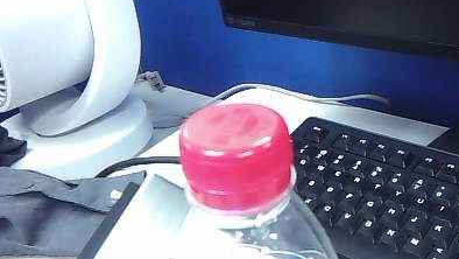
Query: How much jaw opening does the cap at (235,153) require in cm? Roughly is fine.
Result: I'd put it at 3 centimeters.
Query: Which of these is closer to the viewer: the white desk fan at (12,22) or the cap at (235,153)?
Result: The cap is closer.
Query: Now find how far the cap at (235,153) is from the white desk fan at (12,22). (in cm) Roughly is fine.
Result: About 42 centimeters apart.
